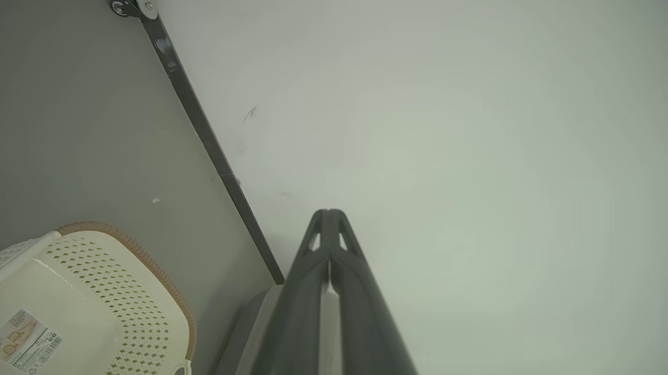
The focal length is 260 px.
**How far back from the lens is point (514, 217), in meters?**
~0.734 m.

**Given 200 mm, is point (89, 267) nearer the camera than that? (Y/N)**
N.

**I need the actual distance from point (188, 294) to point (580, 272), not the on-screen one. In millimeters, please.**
~1150 mm.

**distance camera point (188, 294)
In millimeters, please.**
~593 mm.

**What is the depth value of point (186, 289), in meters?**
~0.589 m.

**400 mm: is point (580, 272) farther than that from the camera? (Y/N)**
Y.

